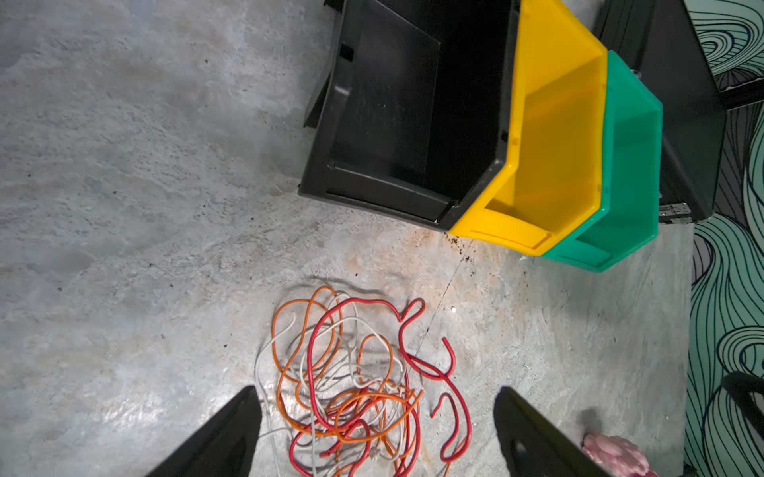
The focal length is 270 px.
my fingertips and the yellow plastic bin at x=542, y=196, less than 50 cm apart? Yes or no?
Yes

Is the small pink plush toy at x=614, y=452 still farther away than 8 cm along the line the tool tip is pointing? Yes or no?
Yes

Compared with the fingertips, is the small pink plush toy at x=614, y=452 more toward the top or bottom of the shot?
Bottom

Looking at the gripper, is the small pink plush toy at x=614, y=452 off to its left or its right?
Right

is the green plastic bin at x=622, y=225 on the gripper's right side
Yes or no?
Yes

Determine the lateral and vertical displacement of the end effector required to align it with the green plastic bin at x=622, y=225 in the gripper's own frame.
Right: 282 mm, then down: 30 mm

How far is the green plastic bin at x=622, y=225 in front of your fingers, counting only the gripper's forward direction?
216 mm

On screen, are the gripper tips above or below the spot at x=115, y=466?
Above

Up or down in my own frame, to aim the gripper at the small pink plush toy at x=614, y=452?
Down

